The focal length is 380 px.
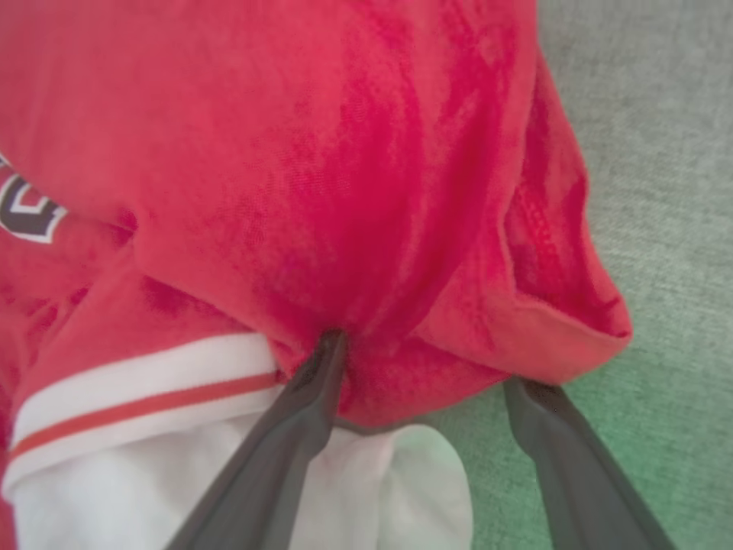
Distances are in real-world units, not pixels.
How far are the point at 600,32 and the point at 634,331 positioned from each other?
2.81 inches

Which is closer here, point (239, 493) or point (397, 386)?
point (239, 493)

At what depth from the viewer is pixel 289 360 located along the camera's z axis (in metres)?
0.093

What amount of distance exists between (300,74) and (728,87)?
0.319 feet

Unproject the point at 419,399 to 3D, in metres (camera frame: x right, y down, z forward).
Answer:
(0.013, 0.031, 0.093)

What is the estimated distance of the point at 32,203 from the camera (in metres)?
0.118

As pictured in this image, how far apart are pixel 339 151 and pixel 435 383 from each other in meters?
0.058

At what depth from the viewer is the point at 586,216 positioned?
8.4cm

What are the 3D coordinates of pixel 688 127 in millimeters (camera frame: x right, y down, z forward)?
(73, -34, 77)

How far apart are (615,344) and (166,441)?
3.78 inches

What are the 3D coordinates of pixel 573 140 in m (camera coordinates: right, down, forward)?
(0.045, -0.029, 0.077)

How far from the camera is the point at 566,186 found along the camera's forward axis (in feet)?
0.257

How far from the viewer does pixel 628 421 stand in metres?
0.084

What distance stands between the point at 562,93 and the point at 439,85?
3.1 centimetres

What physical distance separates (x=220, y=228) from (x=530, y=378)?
2.98 inches

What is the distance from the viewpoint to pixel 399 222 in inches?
3.36

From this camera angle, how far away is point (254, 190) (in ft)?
0.280

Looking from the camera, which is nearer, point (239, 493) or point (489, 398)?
point (239, 493)

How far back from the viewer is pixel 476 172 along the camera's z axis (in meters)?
0.079

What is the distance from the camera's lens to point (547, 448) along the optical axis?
0.227ft

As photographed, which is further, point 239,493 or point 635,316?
point 635,316
